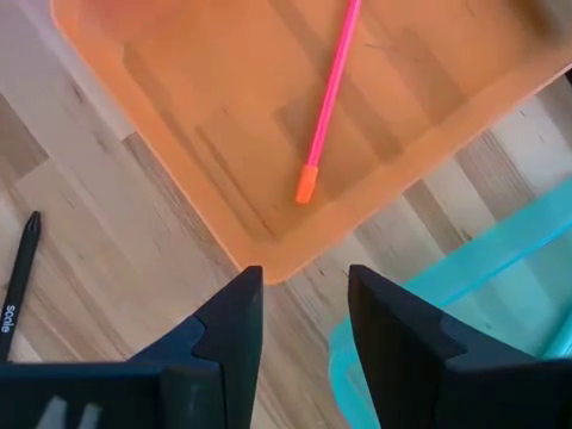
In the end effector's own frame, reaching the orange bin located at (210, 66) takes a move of 54 millimeters left, 59 millimeters up and 181 millimeters forward.
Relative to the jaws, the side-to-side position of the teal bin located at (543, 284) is 184 millimeters right.
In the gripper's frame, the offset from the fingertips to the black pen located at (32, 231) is 171 millimeters left, 44 millimeters down and 139 millimeters forward.
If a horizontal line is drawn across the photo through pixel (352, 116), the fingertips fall below it.
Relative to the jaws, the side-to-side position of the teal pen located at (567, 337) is 198 millimeters right.
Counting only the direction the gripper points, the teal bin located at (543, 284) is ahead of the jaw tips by 146 millimeters.
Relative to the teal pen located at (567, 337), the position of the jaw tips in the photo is higher.
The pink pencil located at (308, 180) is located 153 millimeters from the end effector's fingertips.
